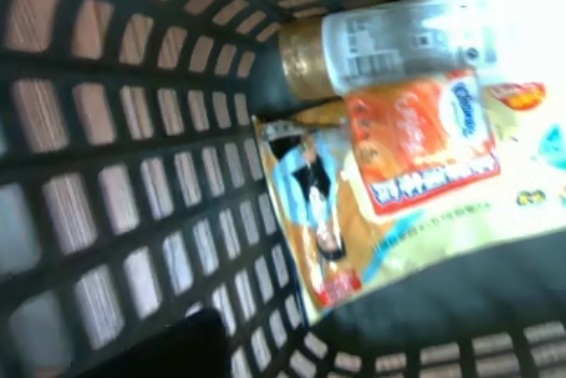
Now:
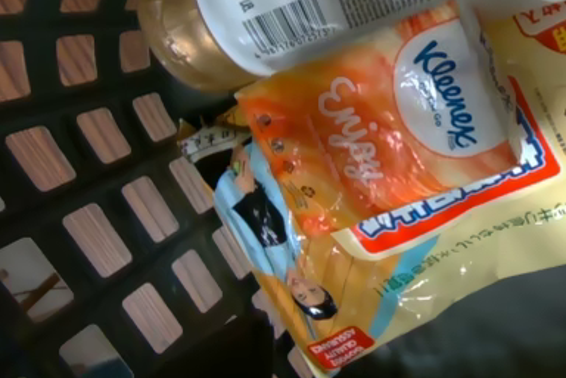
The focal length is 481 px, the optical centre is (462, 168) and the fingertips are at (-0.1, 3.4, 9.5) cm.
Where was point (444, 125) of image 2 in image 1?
[461, 125]
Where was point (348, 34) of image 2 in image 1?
[406, 77]
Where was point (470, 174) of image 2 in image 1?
[468, 154]
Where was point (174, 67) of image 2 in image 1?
[291, 75]
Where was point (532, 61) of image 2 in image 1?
[496, 110]
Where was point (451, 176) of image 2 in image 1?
[459, 153]
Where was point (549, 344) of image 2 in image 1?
[471, 310]
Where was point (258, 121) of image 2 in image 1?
[355, 108]
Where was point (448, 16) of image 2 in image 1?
[470, 73]
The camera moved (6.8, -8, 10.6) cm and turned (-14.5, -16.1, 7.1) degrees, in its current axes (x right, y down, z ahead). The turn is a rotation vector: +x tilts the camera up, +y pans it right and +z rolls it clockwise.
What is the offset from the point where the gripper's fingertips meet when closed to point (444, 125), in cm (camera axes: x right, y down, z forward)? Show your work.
Match in image 1: (461, 125)
Lens distortion: small
With the camera's turn undone = (461, 125) rotated by (14.5, 16.1, -7.1) degrees = (590, -17)
Shift in x = 590 - 444 = 146 px
Pixels from centre = 590 - 462 = 128 px
Depth = (focal length * move right - pixels from centre * move ahead) / shift = (481 * 6.8 - 128 * 10.6) / 146 = (3270.8 - 1356.8) / 146 = 1914 / 146 = 13.1 cm
Right of the camera = (x - centre x) * depth / focal length = (444 - 462) * 13.1 / 481 = -0.5 cm
Down from the camera = (y - centre y) * depth / focal length = (125 - 168) * 13.1 / 481 = -1.2 cm
Offset = (right, down, depth) - fingertips = (-0.5, -1.2, 13.1) - (-0.1, 3.4, 9.5) = (-0.4, -4.6, 3.6) cm
Between the fingers? no
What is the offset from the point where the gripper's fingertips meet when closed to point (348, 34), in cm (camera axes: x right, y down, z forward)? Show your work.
Match in image 1: (406, 77)
Lens distortion: small
With the camera's turn undone = (406, 77) rotated by (14.5, 16.1, -7.1) degrees = (524, -60)
Shift in x = 524 - 348 = 176 px
Pixels from centre = 524 - 462 = 62 px
Depth = (focal length * move right - pixels from centre * move ahead) / shift = (481 * 6.8 - 62 * 10.6) / 176 = (3270.8 - 657.2) / 176 = 2613.6 / 176 = 14.8 cm
Right of the camera = (x - centre x) * depth / focal length = (348 - 462) * 14.8 / 481 = -3.5 cm
Down from the camera = (y - centre y) * depth / focal length = (34 - 168) * 14.8 / 481 = -4.1 cm
Offset = (right, down, depth) - fingertips = (-3.5, -4.1, 14.8) - (-0.1, 3.4, 9.5) = (-3.4, -7.5, 5.3) cm
Between the fingers? no
